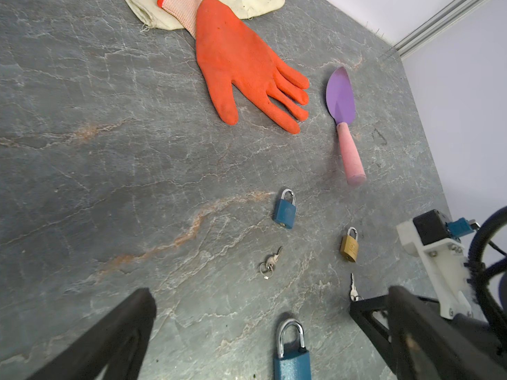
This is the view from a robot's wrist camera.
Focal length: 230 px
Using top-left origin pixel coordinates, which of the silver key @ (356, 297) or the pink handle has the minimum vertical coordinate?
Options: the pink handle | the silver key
the pink handle
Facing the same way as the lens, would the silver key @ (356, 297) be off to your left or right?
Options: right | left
right
